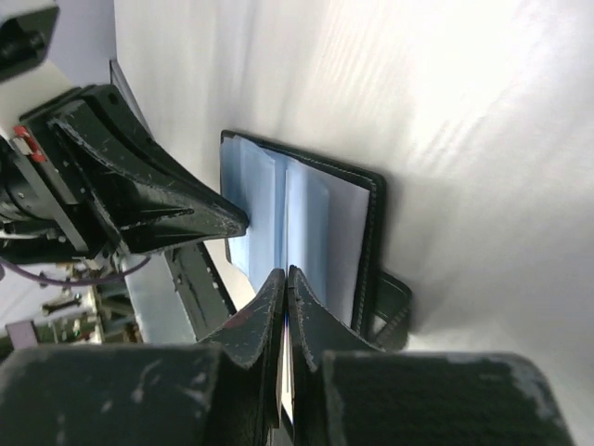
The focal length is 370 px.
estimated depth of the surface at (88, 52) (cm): 61
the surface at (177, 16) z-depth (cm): 31
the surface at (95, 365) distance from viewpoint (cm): 3
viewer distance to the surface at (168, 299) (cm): 54
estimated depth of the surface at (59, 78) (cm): 22
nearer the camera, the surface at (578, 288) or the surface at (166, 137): surface at (578, 288)
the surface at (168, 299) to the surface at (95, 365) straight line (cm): 54
